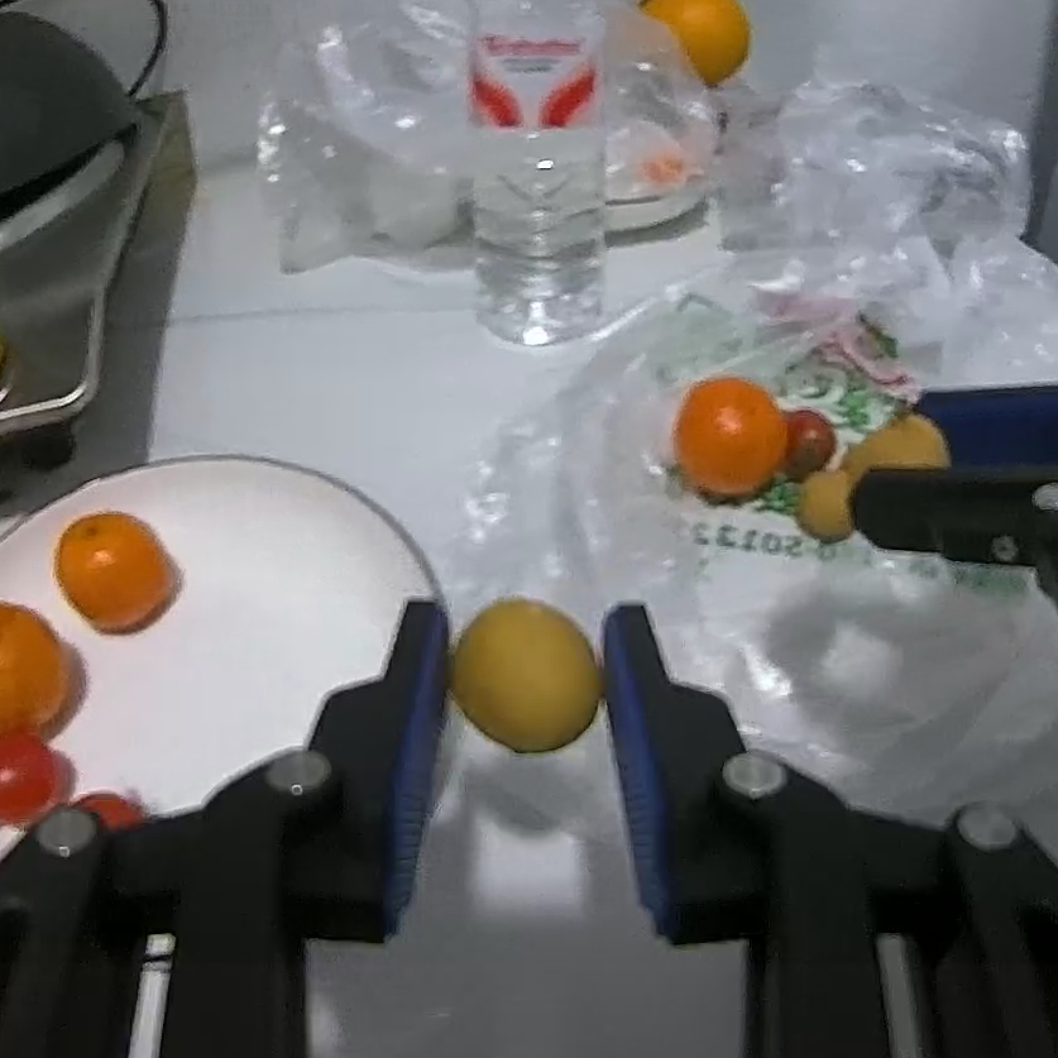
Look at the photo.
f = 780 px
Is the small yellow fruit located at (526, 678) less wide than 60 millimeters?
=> Yes.
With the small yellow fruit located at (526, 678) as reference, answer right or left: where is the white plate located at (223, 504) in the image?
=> Left.
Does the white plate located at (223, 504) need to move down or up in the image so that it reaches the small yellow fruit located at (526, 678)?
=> Down.
